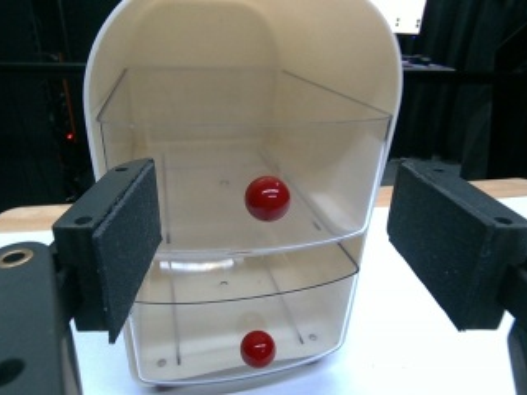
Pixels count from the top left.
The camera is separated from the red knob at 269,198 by 0.131 meters.
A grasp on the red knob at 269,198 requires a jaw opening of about 0.017 meters.
